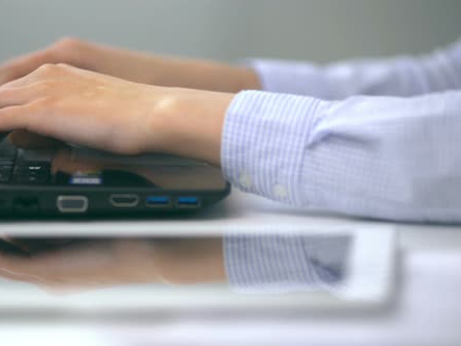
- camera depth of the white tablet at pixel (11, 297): 20.4 inches
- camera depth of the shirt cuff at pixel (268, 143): 26.8 inches
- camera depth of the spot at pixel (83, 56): 31.9 inches
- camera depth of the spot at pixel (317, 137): 26.4 inches
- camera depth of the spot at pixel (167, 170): 27.0 inches
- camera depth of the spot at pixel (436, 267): 22.7 inches
